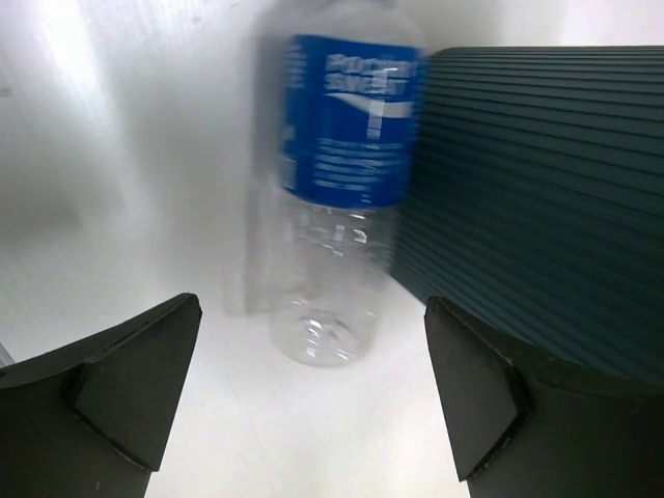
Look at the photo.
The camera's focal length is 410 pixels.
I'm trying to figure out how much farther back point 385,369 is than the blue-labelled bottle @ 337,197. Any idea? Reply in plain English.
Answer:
The additional distance from the camera to point 385,369, beyond the blue-labelled bottle @ 337,197, is 20.9 centimetres.
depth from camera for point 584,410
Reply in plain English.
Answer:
Relative to the camera, point 584,410 sits at a depth of 5.5 centimetres.
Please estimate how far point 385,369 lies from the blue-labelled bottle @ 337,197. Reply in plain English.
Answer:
The straight-line distance between point 385,369 and the blue-labelled bottle @ 337,197 is 25.1 centimetres.
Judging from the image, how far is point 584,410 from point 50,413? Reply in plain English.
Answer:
The 3D distance between point 584,410 and point 50,413 comes to 8.5 centimetres.
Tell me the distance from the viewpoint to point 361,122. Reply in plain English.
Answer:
The distance from the camera to point 361,122 comes out to 15.4 centimetres.
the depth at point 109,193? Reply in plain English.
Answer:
The distance from the camera to point 109,193 is 17.3 centimetres.
